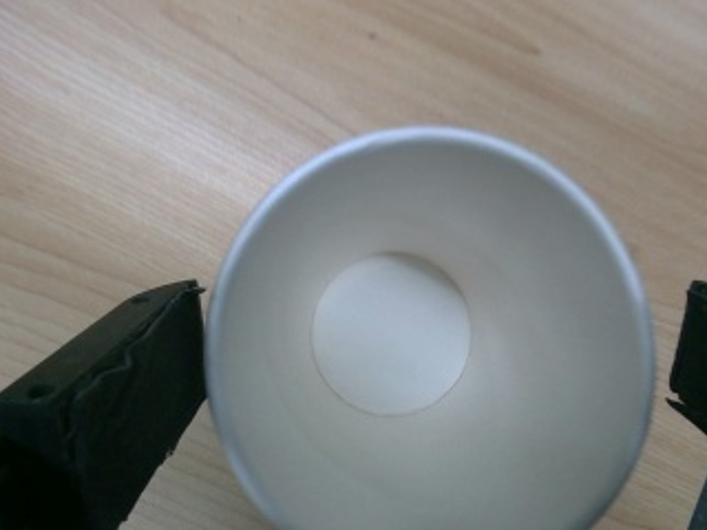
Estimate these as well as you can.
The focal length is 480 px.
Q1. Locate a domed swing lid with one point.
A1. Can't see any domed swing lid

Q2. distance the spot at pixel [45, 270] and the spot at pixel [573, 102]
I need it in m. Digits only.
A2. 0.212

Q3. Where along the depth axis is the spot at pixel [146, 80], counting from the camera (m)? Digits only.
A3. 0.188

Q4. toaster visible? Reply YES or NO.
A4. NO

